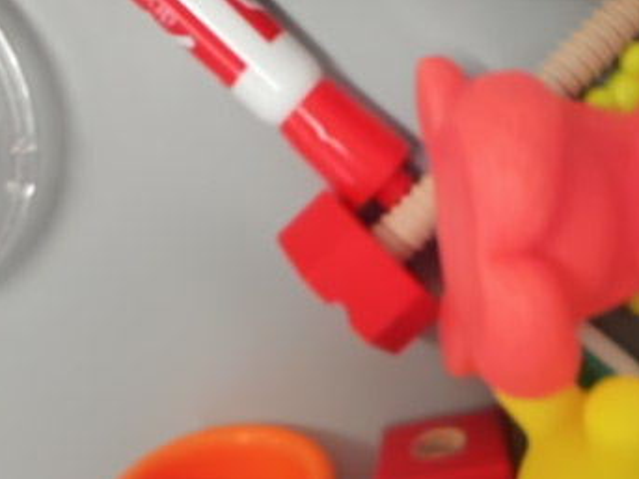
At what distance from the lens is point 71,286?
0.23 meters

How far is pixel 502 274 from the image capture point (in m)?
0.16

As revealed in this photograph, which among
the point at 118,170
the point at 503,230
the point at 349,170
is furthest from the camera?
the point at 118,170

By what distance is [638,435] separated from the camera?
159mm

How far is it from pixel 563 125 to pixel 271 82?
0.07 metres

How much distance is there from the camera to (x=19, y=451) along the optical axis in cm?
24.0

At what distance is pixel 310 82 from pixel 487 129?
0.176 feet

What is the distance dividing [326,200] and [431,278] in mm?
31

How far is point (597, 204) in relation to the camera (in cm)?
16.6

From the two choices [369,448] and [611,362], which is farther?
[369,448]

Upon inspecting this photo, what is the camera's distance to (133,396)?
233 millimetres

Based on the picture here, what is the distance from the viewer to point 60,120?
219mm

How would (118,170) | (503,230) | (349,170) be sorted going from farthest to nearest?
(118,170)
(349,170)
(503,230)

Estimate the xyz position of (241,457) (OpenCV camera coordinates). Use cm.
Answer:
(-1.9, 5.2, 22.7)

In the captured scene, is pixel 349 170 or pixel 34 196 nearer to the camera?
pixel 349 170

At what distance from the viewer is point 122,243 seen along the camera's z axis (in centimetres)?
22.4

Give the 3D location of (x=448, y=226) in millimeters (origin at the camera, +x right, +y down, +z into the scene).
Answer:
(24, -3, 179)

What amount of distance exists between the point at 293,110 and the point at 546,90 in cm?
5.8

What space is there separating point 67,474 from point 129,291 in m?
0.05

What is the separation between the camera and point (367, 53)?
0.681ft

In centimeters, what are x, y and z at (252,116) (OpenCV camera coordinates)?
(-1.4, -2.7, 21.4)

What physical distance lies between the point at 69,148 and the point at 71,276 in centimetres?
3.0
